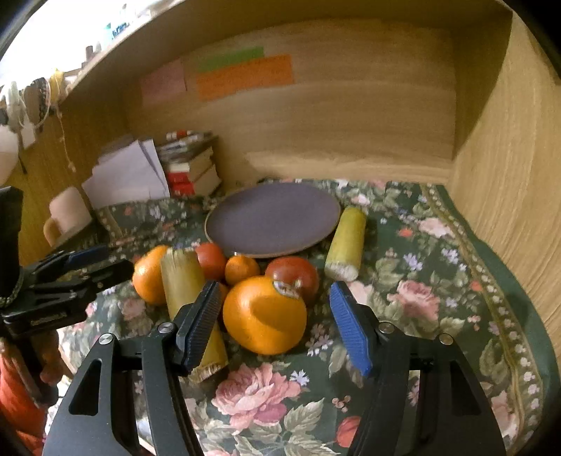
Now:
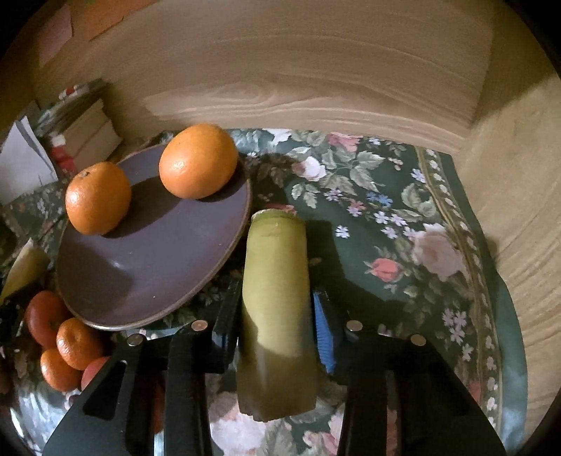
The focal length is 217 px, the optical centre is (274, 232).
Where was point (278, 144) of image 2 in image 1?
[341, 188]
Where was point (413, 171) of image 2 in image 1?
[419, 196]
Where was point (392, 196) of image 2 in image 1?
[407, 209]
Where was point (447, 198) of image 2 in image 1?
[440, 207]
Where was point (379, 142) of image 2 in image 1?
[397, 183]
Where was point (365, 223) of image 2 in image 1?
[394, 218]
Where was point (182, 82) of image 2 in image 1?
[278, 146]
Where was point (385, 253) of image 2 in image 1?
[405, 228]
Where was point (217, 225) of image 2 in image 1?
[324, 217]
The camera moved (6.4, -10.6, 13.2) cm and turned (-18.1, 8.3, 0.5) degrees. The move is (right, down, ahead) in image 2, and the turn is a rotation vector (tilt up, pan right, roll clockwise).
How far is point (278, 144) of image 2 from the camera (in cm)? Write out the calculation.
Match in image 1: (341, 188)
Lens distortion: too large to triangulate
Depth by eye ≈ 21.6 cm
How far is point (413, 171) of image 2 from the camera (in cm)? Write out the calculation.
Match in image 1: (419, 196)
Lens distortion: too large to triangulate
Depth by eye ≈ 19.4 cm
